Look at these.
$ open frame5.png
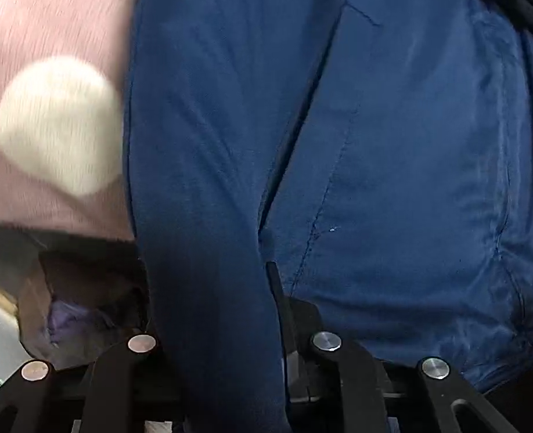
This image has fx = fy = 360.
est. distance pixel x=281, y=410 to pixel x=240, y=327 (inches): 0.8
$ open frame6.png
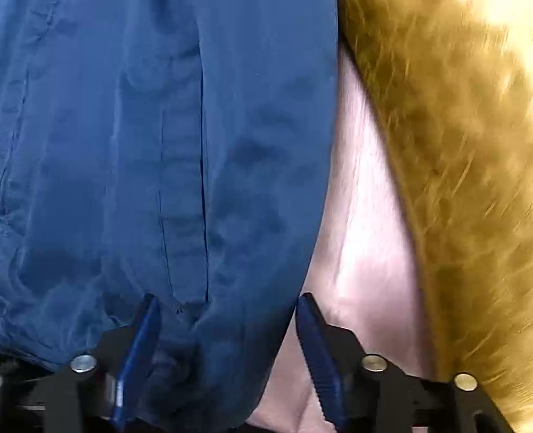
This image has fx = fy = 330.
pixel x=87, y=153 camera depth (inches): 6.1
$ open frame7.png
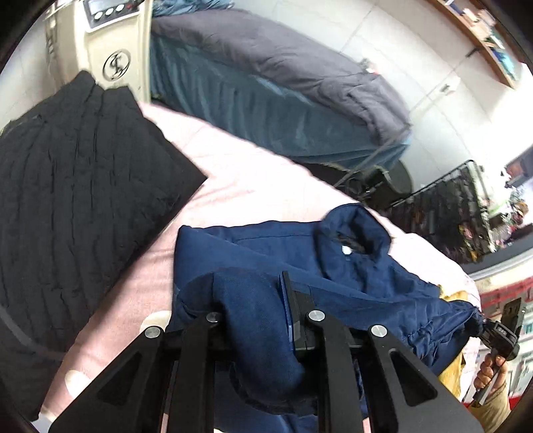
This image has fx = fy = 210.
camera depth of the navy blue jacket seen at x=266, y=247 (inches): 11.6
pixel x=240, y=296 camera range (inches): 3.4
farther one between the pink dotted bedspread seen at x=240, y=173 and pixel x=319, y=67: pixel x=319, y=67
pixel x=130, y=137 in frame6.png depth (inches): 5.9
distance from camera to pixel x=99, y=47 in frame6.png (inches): 6.2
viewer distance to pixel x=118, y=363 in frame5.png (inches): 2.8
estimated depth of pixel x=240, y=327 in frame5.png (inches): 3.0
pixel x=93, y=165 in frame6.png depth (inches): 6.1
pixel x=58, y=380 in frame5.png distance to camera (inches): 2.6
